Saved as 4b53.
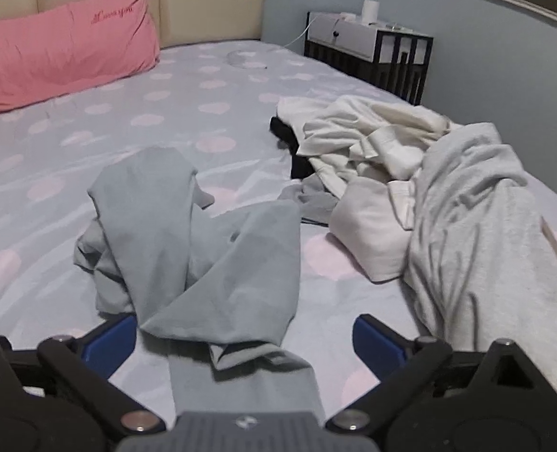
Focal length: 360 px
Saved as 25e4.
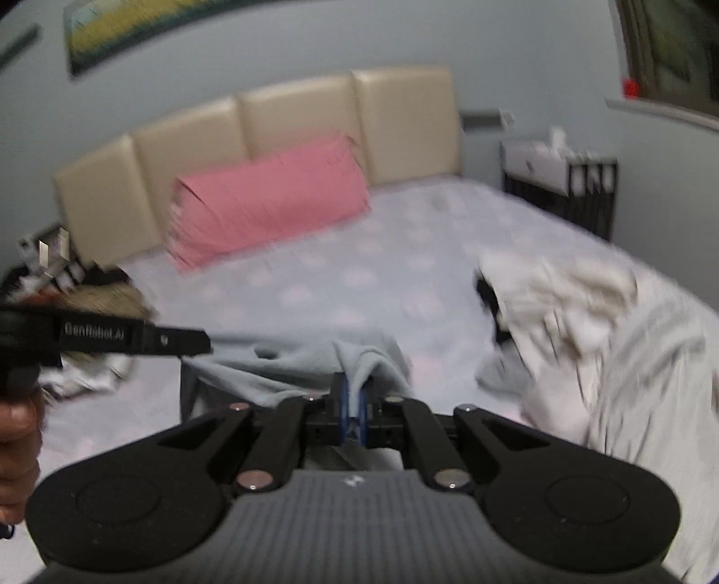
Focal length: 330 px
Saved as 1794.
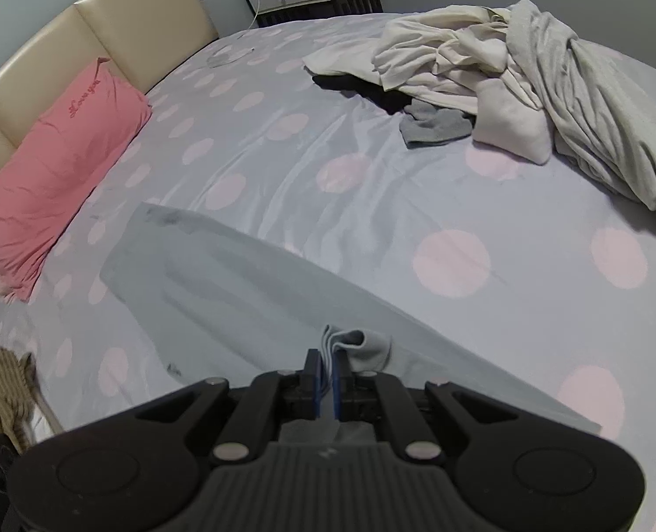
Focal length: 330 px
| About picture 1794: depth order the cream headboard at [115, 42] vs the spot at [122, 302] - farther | The cream headboard at [115, 42] |
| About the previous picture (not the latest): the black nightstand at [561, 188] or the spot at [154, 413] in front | The spot at [154, 413] |
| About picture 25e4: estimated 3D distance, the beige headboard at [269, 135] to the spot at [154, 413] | 106 cm |
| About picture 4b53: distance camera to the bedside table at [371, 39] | 126 cm |
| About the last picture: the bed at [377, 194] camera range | 35 cm |
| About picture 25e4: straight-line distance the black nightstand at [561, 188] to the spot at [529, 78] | 71 cm |
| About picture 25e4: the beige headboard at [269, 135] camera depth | 113 cm |
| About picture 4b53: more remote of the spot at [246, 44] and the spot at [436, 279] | The spot at [246, 44] |
